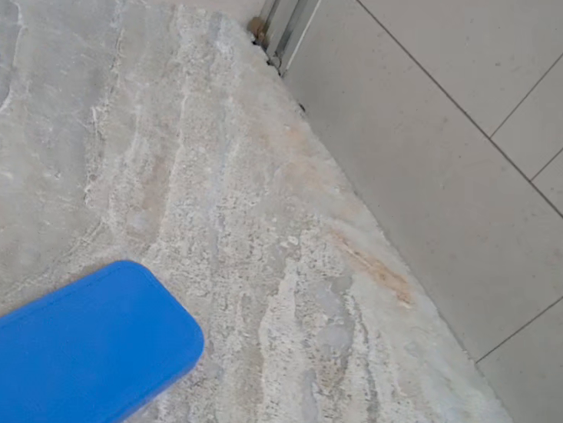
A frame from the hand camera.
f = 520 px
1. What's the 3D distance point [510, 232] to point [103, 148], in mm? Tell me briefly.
Around 248 mm.
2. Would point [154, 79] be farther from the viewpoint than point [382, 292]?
Yes
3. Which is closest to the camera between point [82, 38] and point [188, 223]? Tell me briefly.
point [188, 223]
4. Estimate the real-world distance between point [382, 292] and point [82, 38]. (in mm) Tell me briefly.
About 242 mm, straight-line.
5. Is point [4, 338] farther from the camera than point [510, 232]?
No
